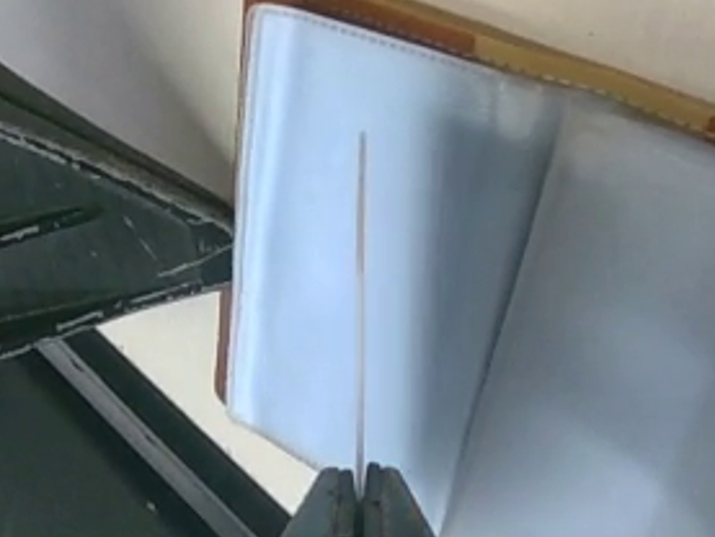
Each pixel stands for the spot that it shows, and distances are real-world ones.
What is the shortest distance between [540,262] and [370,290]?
1.58 inches

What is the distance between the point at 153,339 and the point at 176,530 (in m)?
0.05

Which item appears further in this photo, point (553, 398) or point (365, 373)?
point (365, 373)

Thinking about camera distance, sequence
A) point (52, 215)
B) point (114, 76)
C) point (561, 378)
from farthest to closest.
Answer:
1. point (114, 76)
2. point (52, 215)
3. point (561, 378)

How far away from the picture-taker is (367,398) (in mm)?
216

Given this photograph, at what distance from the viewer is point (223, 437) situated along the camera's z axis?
269 mm

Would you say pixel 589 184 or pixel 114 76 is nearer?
pixel 589 184

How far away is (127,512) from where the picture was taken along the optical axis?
29.6 centimetres

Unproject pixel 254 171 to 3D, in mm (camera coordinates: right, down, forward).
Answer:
(-21, -20, 217)

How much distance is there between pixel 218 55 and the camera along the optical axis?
0.794 ft

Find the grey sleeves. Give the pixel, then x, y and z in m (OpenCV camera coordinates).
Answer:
(680, 360), at (0.052, 0.015, 0.166)

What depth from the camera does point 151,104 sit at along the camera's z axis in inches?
10.31

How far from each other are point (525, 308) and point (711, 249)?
0.122 feet

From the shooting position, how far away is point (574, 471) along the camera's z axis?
0.18 m

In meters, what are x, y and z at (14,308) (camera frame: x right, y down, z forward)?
(-0.074, 0.008, 0.223)

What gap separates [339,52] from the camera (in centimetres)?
19.7

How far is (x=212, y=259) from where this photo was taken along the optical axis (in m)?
0.23
